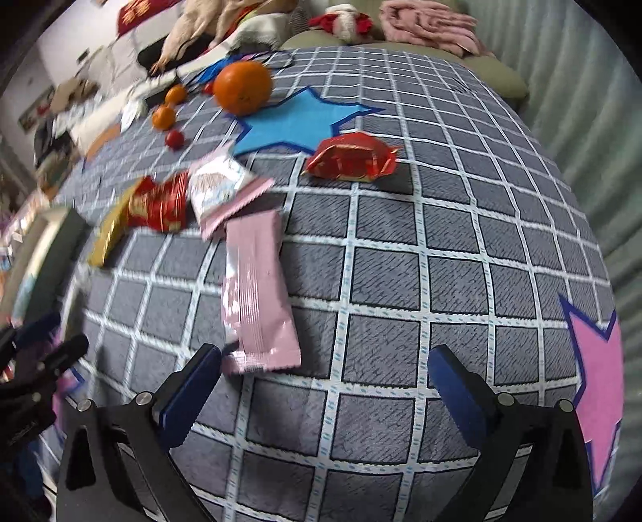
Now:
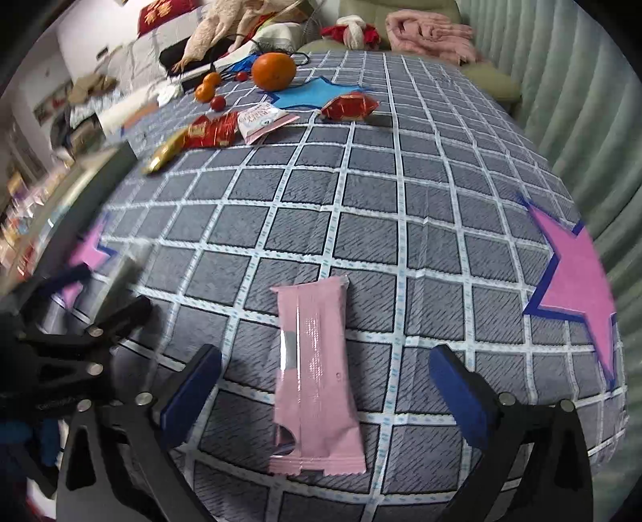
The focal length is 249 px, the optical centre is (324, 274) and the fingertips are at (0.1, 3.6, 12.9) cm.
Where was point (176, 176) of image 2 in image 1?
[124, 279]
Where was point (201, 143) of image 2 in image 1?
[147, 225]
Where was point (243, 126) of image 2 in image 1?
[196, 202]
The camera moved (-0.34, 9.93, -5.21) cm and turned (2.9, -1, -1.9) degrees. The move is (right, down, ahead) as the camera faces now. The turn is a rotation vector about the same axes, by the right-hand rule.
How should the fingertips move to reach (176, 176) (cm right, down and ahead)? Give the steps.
In image 1: (124, 279)
Lens distortion: too large to triangulate
Depth by eye ~ 19.4 cm
Right of the camera ~ -14.2 cm
Down from the camera ~ -9.4 cm
Offset = (right, down, depth) - fingertips = (-14.2, -9.4, 19.4) - (0.1, 3.6, 12.9) = (-14.3, -13.0, 6.5) cm
Between the fingers? no
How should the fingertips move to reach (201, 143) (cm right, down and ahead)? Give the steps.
In image 1: (147, 225)
Lens distortion: too large to triangulate
Depth by eye ~ 20.5 cm
Right of the camera ~ -12.5 cm
Down from the camera ~ -13.3 cm
Offset = (right, down, depth) - fingertips = (-12.5, -13.3, 20.5) - (0.1, 3.6, 12.9) = (-12.6, -16.9, 7.6) cm
Between the fingers? no
